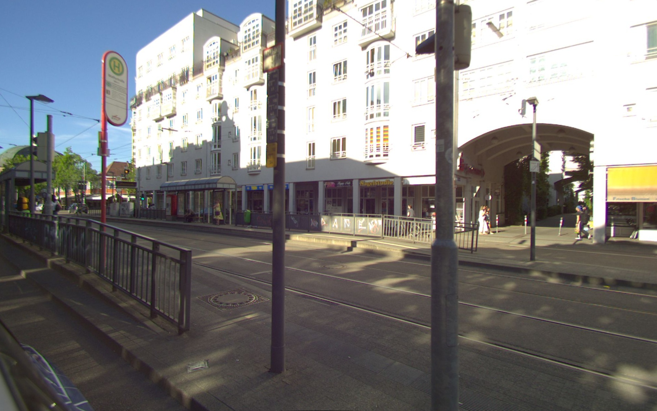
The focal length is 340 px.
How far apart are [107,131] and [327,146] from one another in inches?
793

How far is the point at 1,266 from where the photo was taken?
8175 mm

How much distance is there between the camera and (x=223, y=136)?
3517 cm

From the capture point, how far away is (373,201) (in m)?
31.8

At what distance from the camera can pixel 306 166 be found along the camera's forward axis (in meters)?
27.4

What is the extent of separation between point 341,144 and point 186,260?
56.9ft

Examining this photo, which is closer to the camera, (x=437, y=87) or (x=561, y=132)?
(x=437, y=87)

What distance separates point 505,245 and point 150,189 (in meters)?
44.3

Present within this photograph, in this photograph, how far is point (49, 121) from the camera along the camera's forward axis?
907 centimetres

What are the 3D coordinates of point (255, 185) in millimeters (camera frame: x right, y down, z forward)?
(-6300, -1684, 31532)

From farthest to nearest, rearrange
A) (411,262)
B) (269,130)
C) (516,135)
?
(516,135)
(411,262)
(269,130)

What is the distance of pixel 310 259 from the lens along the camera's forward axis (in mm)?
10386

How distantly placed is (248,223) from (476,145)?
50.7 ft

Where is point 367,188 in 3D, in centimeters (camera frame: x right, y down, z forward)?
(325, -115, 2523)

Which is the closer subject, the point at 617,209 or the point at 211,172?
the point at 617,209

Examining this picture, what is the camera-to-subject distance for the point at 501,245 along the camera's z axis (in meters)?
15.4

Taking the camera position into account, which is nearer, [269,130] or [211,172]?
[269,130]

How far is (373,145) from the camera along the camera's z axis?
2262cm

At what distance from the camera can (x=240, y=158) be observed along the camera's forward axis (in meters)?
33.2

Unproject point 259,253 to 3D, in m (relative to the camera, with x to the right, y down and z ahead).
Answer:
(-2.10, 1.58, 11.30)

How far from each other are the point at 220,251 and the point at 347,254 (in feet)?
14.1

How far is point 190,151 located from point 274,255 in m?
32.6

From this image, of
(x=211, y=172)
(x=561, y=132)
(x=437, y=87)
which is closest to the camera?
(x=437, y=87)
